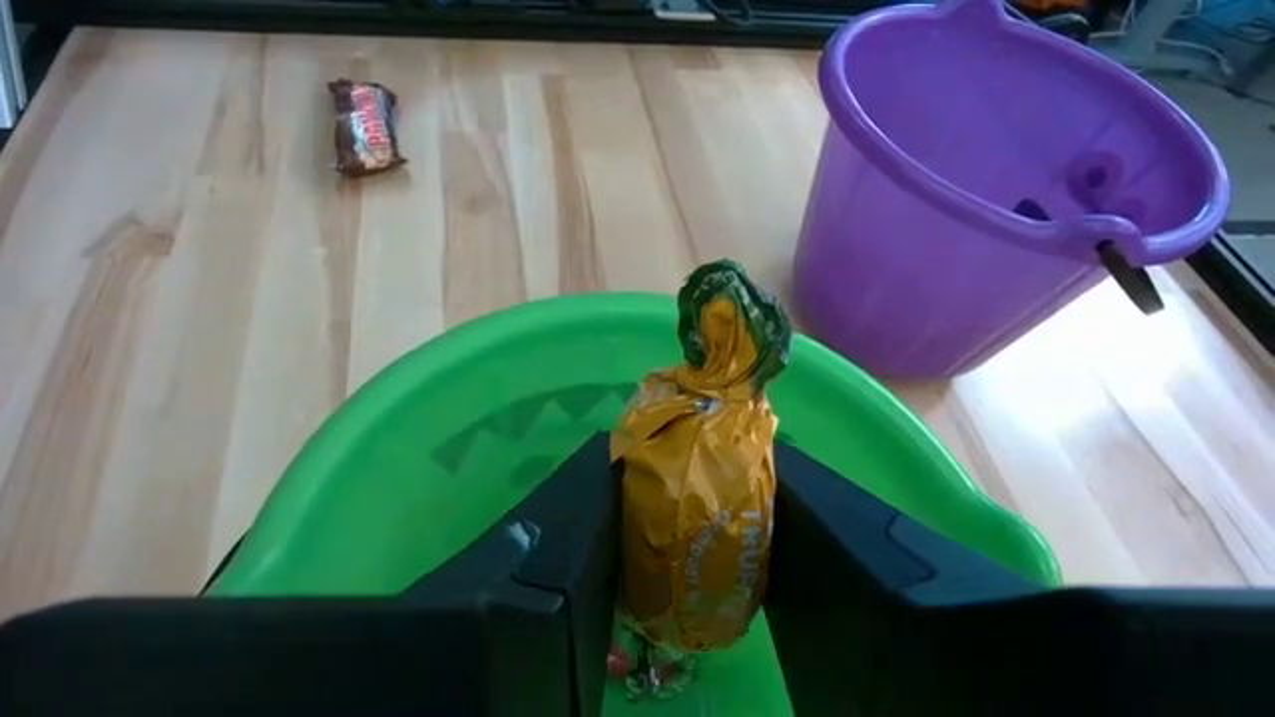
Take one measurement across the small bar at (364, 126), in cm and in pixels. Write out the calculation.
Real size ≈ 3.2 cm
Edges: (336, 129), (393, 123)
Apparent size = √((393 − 336)² + (129 − 123)²) = 57 px
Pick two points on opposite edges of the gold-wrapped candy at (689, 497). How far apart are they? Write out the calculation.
Real size ≈ 5.1 cm
Edges: (676, 645), (712, 264)
Apparent size = √((712 − 676)² + (645 − 264)²) = 383 px
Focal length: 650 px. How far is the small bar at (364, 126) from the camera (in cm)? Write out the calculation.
Depth = focal length × real size / apparent size = 650 × 3.2 / 57 = 36.5 cm
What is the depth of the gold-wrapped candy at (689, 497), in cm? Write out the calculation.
Depth = focal length × real size / apparent size = 650 × 5.1 / 383 = 8.7 cm
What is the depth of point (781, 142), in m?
0.455
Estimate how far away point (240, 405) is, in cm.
28.3
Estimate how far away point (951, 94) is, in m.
0.328
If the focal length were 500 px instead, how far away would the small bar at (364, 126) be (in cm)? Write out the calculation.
Depth = focal length × real size / apparent size = 500 × 3.2 / 57 = 28.1 cm
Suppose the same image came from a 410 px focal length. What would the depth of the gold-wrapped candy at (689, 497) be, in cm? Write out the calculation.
Depth = focal length × real size / apparent size = 410 × 5.1 / 383 = 5.5 cm
